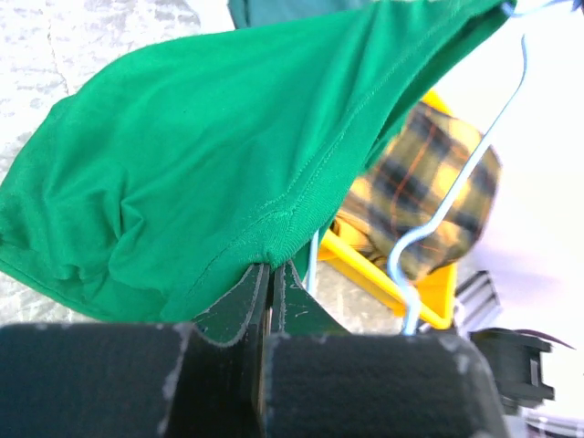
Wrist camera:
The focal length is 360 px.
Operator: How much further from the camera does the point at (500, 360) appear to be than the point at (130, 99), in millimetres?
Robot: ~130 millimetres
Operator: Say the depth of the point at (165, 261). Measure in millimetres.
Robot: ~231 millimetres
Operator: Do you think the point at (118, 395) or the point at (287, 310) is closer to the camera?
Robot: the point at (118, 395)
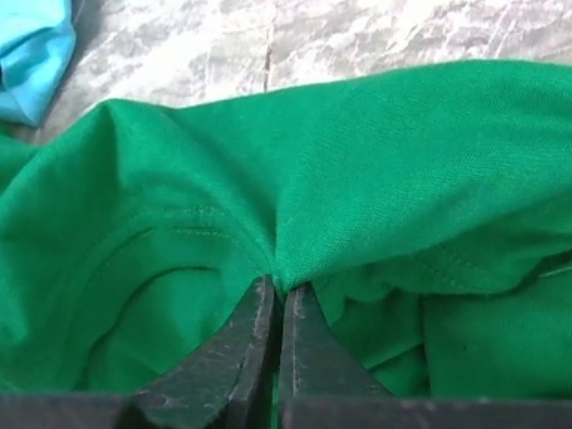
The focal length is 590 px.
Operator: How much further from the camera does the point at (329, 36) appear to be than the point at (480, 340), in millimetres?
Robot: ~62 millimetres
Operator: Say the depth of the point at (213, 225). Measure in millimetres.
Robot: ~180 millimetres
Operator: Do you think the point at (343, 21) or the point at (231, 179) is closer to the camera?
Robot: the point at (231, 179)
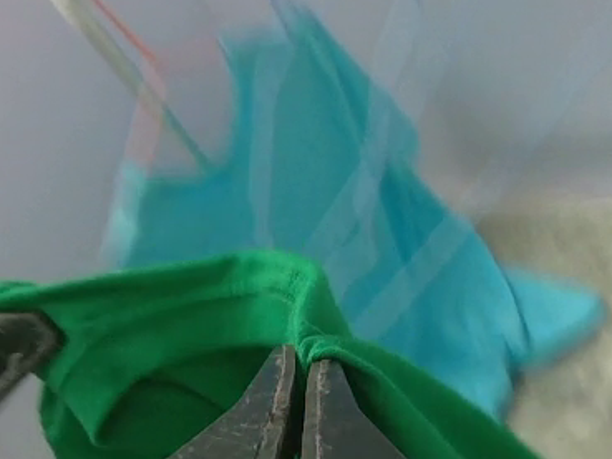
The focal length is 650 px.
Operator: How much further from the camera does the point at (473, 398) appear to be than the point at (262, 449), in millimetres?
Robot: ~588 millimetres
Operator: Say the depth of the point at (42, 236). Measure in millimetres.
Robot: ~781 millimetres
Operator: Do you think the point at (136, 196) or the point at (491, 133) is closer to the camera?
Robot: the point at (136, 196)
